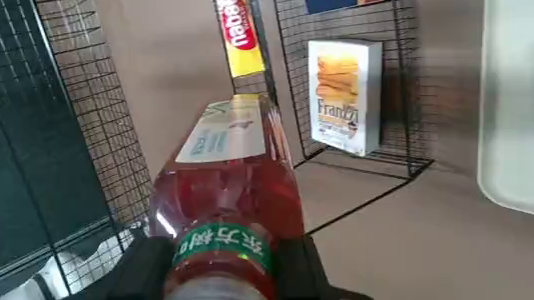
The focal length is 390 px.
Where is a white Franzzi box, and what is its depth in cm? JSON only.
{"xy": [344, 67], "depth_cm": 52.2}
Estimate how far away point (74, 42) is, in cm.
142.1
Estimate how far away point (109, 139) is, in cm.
149.0
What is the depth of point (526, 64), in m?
0.41
